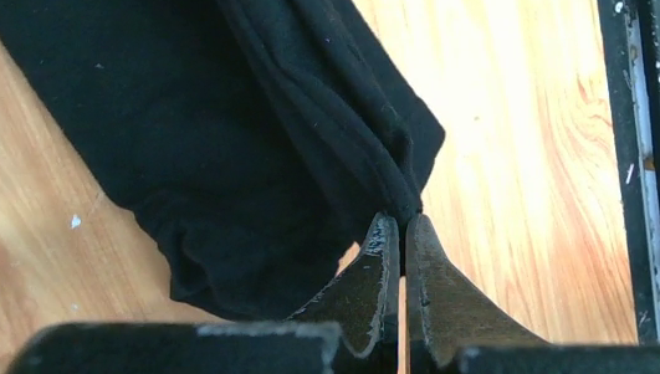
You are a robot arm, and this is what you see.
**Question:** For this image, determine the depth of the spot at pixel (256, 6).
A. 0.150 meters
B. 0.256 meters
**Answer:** A

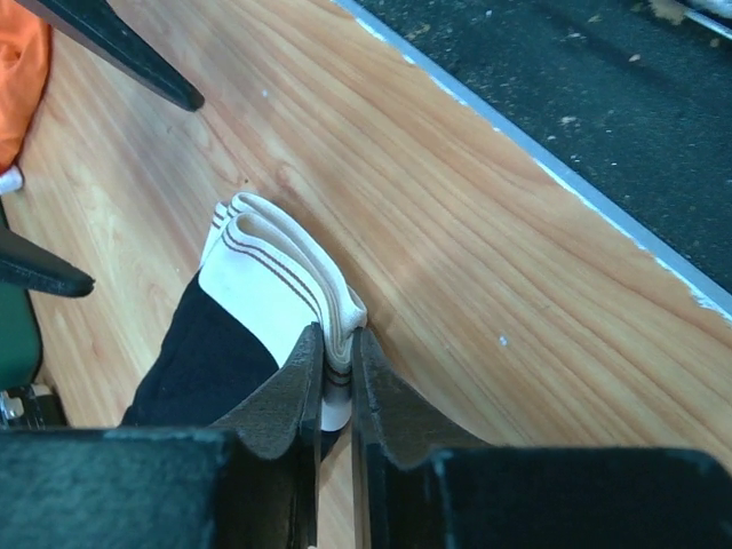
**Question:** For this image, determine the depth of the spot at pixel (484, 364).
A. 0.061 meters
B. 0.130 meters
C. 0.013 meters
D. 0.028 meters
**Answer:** B

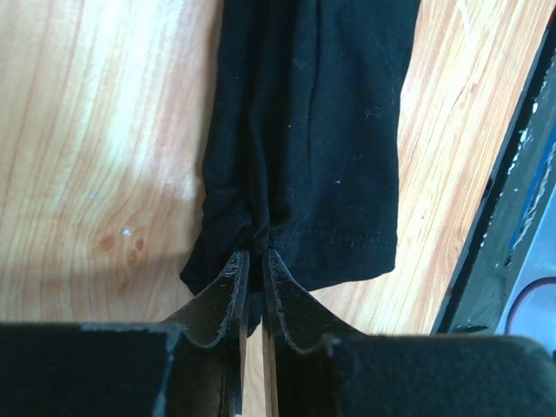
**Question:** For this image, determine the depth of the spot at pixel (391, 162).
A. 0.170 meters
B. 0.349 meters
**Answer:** A

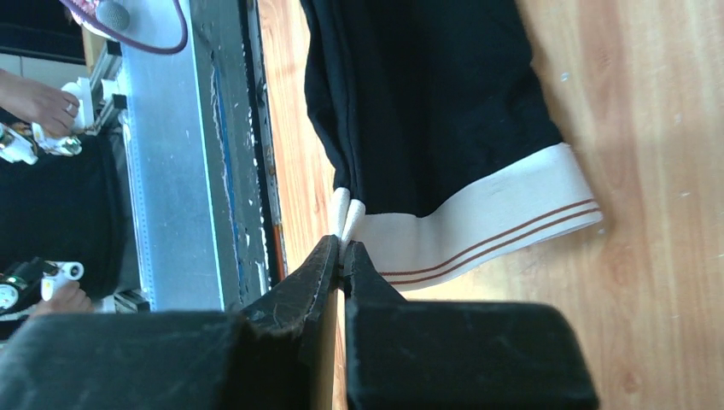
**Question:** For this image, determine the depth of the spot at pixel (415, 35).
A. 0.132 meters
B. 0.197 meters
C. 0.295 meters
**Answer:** B

